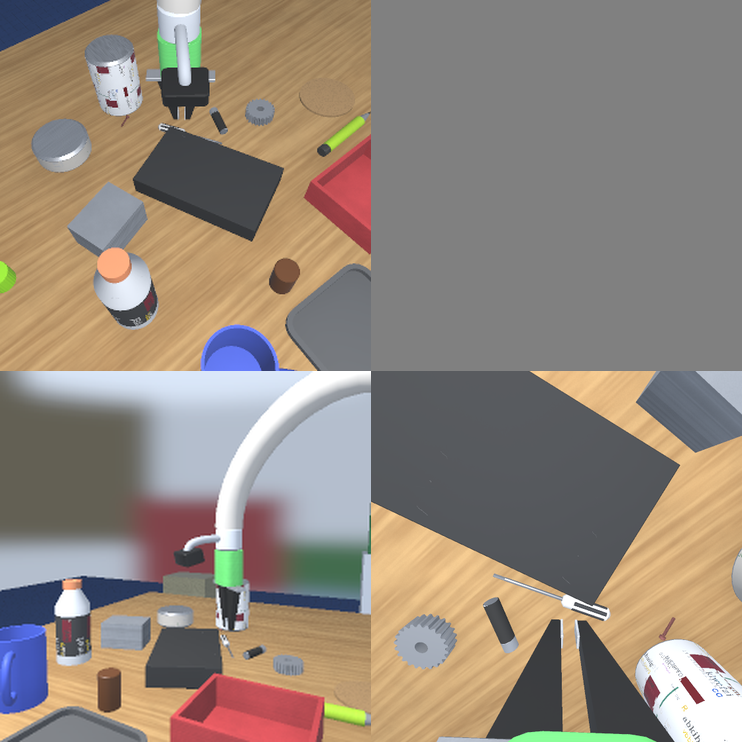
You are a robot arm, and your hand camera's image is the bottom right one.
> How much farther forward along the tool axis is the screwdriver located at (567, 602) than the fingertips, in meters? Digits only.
0.024
